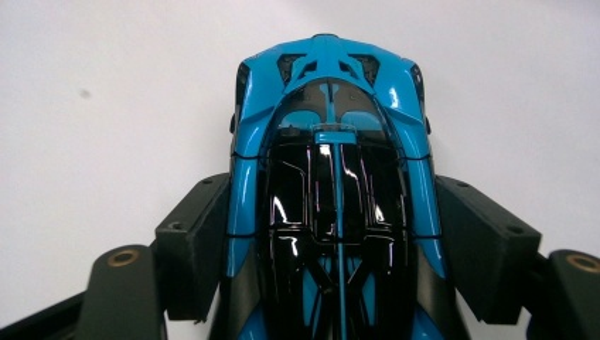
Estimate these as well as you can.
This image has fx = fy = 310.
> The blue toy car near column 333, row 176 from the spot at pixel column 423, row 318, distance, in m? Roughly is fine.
0.04 m
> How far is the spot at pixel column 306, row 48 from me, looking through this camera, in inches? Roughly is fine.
4 in
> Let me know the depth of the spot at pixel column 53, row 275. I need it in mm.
116 mm
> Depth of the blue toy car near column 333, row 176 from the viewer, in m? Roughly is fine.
0.08 m
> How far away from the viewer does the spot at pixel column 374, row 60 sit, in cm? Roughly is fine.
10 cm
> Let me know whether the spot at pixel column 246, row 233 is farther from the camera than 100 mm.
nope
